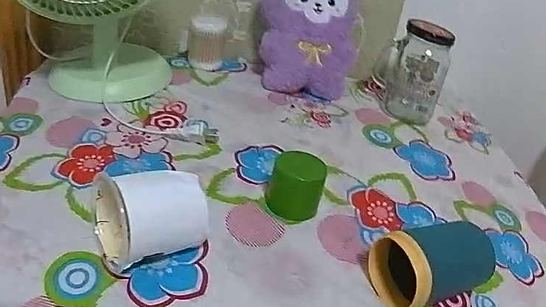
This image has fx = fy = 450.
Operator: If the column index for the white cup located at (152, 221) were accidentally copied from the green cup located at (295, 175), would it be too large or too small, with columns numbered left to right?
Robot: Too large.
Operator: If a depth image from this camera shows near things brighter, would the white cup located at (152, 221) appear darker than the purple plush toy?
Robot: No.
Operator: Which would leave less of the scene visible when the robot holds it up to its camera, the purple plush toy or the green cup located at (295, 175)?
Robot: The purple plush toy.
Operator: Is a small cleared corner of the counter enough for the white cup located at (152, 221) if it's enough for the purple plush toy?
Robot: Yes.
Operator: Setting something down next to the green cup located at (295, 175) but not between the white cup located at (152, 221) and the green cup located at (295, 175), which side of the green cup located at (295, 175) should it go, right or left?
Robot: Right.
